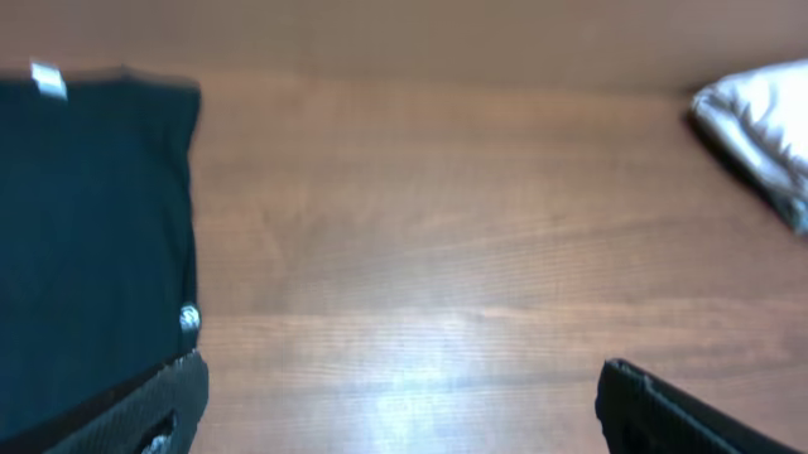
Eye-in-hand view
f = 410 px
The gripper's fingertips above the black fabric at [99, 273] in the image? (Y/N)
N
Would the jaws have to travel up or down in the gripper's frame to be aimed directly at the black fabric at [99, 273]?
down
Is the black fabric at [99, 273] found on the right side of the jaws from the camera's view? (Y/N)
N
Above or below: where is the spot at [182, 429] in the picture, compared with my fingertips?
below
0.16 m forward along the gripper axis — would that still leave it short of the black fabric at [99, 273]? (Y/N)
Y
